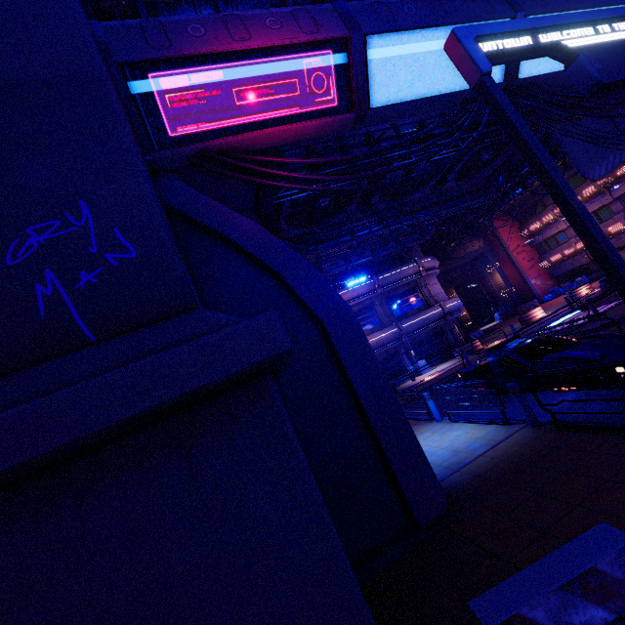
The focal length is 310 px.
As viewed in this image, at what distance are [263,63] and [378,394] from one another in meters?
6.95

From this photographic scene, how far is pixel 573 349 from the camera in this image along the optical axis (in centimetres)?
834

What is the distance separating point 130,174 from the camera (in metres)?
4.08

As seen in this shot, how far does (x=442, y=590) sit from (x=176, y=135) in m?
8.64

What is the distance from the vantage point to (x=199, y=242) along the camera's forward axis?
21.7 ft

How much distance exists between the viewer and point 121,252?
12.3ft

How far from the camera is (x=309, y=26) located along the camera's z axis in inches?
255

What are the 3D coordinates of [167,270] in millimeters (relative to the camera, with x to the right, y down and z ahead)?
(-1760, -504, 3793)

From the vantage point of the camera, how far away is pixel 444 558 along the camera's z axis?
4.62 meters

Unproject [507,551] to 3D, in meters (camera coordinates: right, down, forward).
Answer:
(2.63, 3.23, 4.22)

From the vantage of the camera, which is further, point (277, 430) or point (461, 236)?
point (461, 236)

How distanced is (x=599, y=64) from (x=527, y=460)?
7303mm

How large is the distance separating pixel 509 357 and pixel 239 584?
969 centimetres

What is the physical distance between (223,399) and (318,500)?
132cm

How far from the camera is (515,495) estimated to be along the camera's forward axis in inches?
208

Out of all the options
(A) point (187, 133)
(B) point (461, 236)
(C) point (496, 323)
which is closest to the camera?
(A) point (187, 133)

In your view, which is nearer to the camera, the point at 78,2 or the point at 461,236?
the point at 78,2

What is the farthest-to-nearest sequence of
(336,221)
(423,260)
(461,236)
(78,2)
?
1. (461,236)
2. (423,260)
3. (336,221)
4. (78,2)

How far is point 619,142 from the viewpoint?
63.7ft

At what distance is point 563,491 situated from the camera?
4.84 m

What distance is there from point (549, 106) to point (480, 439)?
9908 mm

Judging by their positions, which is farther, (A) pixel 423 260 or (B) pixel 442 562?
(A) pixel 423 260

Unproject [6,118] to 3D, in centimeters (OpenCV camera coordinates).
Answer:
(-392, -248, 400)
